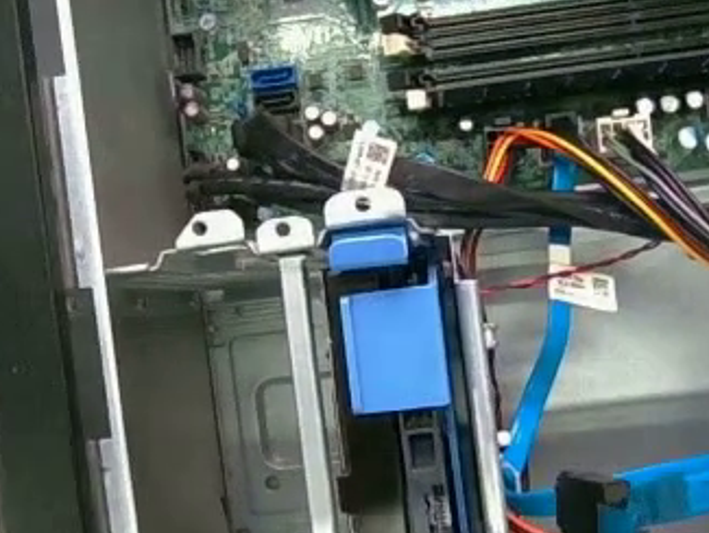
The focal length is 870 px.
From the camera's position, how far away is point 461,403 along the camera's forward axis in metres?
0.197

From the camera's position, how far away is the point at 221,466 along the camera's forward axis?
1.121ft

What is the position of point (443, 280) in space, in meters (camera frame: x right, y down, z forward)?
(0.020, 0.003, 0.195)

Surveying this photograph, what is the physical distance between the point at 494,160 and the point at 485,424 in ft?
0.391

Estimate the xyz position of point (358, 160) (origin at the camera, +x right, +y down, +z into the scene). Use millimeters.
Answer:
(1, -31, 261)

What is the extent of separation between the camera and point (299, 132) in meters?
0.326

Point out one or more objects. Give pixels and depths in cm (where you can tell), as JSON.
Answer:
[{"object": "drive cage", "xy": [302, 440]}, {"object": "blue data cable", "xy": [683, 486]}, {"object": "disk", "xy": [433, 481], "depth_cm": 19.0}, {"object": "blue bracket", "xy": [374, 330], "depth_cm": 18.8}]

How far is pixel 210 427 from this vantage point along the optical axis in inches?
13.10

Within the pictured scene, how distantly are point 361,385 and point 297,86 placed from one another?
176 millimetres

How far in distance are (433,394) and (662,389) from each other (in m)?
0.182

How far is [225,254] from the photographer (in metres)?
0.205

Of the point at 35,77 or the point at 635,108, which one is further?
the point at 635,108

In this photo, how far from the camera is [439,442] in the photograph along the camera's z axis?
19.1cm

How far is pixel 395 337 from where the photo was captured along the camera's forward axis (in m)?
0.188

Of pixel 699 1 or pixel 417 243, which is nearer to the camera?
pixel 417 243

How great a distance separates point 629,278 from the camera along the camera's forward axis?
337 millimetres

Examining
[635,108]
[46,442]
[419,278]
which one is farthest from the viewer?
[635,108]

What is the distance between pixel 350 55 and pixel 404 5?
0.028 meters
